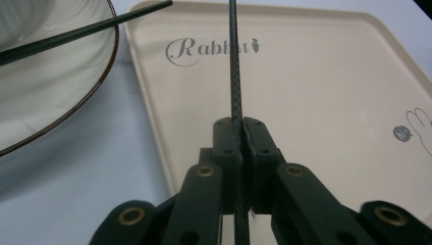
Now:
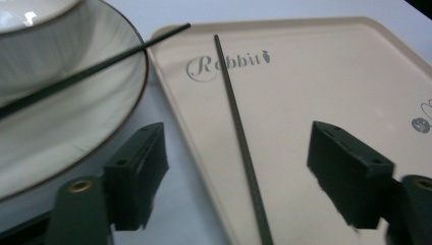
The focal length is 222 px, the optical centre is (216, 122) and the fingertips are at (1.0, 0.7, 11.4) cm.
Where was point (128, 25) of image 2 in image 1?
out of view
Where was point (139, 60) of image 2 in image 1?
[109, 36]
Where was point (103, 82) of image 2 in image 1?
[68, 55]
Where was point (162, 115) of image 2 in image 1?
[131, 98]
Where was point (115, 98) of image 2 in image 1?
[80, 75]
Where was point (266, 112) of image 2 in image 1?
[245, 105]
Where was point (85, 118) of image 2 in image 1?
[42, 95]
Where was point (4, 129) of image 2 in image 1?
out of view
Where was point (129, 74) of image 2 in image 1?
[99, 49]
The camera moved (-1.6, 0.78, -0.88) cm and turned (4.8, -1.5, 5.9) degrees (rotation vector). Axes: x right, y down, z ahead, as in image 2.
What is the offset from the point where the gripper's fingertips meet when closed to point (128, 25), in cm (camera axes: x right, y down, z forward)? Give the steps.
Match in image 1: out of view, so can't triangulate
Depth by eye ≈ 17.1 cm
Right of the camera = (x − centre x) × depth ÷ focal length = (128 − 216) × 17.1 ÷ 222 = -6.8 cm
Down from the camera = (y − centre y) × depth ÷ focal length = (25 − 122) × 17.1 ÷ 222 = -7.5 cm
Offset = (right, down, depth) − fingertips = (-6.8, -7.5, 17.1) − (1.0, 0.7, 11.4) = (-7.8, -8.2, 5.7) cm
Between the fingers? no
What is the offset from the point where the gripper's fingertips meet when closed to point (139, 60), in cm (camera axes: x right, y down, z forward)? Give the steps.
Match in image 1: (109, 36)
Lens distortion: small
Without the rotation = (109, 36) rotated by (-4.8, 1.5, -5.9) degrees = (112, 68)
Shift in x = 112 − 139 = -27 px
Pixels from centre = 112 − 216 = -104 px
Depth = (focal length × move right − pixels from centre × move ahead) ÷ shift = (222 × (-1.6) − (-104) × (-0.88)) ÷ (-27) = (-355.2 − 91.52) ÷ (-27) = -446.72 ÷ (-27) = 16.5 cm
Right of the camera = (x − centre x) × depth ÷ focal length = (139 − 216) × 16.5 ÷ 222 = -5.7 cm
Down from the camera = (y − centre y) × depth ÷ focal length = (60 − 122) × 16.5 ÷ 222 = -4.6 cm
Offset = (right, down, depth) − fingertips = (-5.7, -4.6, 16.5) − (1.0, 0.7, 11.4) = (-6.7, -5.3, 5.1) cm
Between the fingers? no
